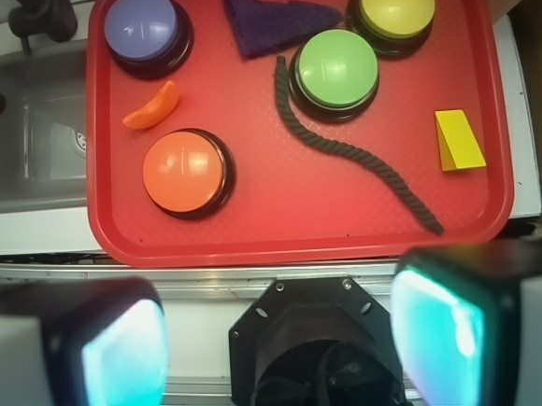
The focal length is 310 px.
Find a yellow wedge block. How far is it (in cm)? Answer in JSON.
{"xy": [458, 140], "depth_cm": 29.5}
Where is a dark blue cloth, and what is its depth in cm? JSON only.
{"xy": [271, 20], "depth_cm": 30.5}
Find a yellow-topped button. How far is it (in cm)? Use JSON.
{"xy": [397, 3], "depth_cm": 27.6}
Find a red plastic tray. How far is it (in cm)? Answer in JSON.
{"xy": [281, 230], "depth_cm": 30.7}
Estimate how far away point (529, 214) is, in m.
0.311
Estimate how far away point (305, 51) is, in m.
0.278
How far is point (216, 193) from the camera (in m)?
0.282
